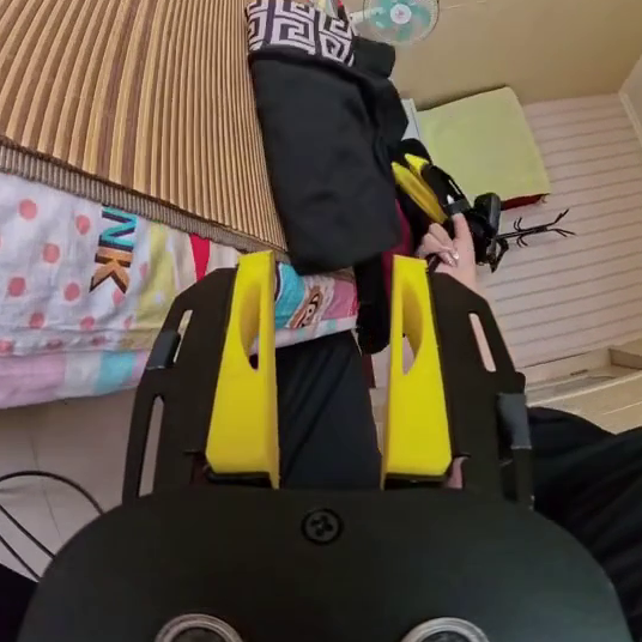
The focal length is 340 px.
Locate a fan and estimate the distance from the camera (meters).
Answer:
[400,10], 1.416 meters

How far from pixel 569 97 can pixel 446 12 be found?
2085 millimetres

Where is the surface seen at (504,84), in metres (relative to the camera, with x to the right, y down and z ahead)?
(1.825, -2.275, 2.486)

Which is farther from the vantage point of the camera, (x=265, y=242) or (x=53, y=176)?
(x=265, y=242)

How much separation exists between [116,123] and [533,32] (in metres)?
3.37

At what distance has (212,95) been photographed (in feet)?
1.02

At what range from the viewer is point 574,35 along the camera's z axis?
172.9cm

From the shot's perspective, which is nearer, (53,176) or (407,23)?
(53,176)

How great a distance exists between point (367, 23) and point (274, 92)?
1963 mm

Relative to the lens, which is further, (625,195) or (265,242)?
(625,195)

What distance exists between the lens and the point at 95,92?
0.553 feet

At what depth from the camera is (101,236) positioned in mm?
190

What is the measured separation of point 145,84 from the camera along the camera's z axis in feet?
0.71

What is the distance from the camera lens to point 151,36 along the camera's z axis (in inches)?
8.46

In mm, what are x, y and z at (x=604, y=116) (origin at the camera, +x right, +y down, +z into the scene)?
(3176, -2142, 2469)

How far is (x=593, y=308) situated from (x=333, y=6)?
3425mm

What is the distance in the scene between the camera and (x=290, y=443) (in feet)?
1.91

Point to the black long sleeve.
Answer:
(321,156)

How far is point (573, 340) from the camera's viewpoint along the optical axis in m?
2.79
